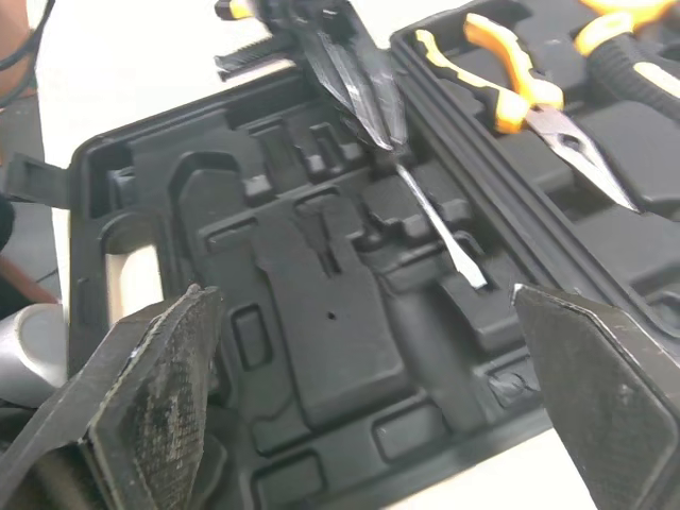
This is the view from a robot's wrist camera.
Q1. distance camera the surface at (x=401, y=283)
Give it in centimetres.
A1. Approximately 18.3cm.

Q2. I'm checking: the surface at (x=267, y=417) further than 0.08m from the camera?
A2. yes

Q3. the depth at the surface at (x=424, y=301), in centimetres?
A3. Somewhere near 17.4cm.

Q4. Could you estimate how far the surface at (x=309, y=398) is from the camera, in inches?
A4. That's 6.0in.

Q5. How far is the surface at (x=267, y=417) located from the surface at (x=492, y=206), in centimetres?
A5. Estimated: 12.5cm.

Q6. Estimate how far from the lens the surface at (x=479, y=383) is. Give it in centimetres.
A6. Maybe 15.4cm.

